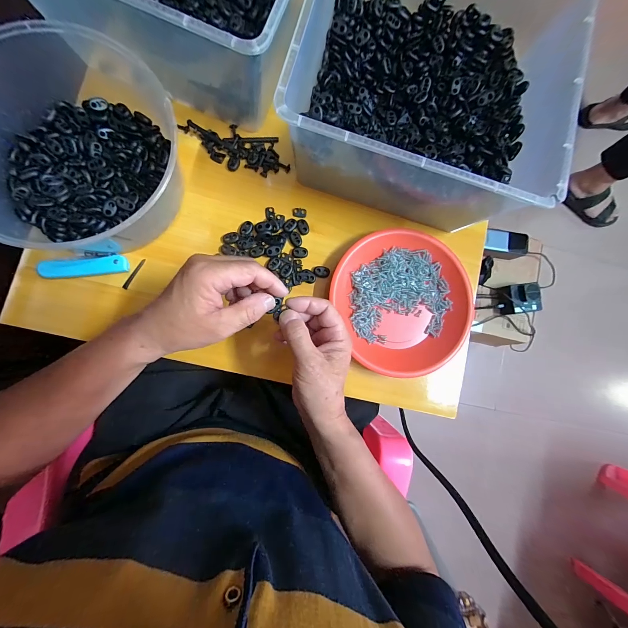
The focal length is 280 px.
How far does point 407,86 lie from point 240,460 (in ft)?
1.796

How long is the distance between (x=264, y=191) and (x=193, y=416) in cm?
33.3

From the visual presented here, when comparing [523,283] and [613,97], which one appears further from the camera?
[613,97]

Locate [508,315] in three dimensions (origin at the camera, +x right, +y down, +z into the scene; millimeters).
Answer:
(479, 5, 698)

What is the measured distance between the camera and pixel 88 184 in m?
0.347

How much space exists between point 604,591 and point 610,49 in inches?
71.65

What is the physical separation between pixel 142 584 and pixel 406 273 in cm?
39.3

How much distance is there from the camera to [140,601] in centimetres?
17.3

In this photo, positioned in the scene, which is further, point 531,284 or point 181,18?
point 531,284

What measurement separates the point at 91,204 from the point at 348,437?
397 millimetres

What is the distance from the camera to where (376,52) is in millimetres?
390

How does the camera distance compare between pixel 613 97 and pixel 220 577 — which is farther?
pixel 613 97

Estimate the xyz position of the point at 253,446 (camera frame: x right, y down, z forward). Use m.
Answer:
(-0.077, 0.169, 0.360)

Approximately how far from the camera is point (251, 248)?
1.242 ft

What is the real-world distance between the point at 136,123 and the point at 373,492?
1.706ft

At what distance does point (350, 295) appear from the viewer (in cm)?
38.8

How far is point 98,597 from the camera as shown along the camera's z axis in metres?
0.170

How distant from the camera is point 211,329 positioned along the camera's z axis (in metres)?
0.247

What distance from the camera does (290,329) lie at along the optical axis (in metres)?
0.283

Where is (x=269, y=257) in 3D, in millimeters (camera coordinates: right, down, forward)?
(-60, -76, 383)

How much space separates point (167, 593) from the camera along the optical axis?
0.594 feet

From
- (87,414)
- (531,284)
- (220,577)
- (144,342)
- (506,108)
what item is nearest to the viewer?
(220,577)

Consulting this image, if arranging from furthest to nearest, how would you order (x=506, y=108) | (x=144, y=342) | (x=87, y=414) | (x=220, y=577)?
(x=506, y=108) → (x=87, y=414) → (x=144, y=342) → (x=220, y=577)
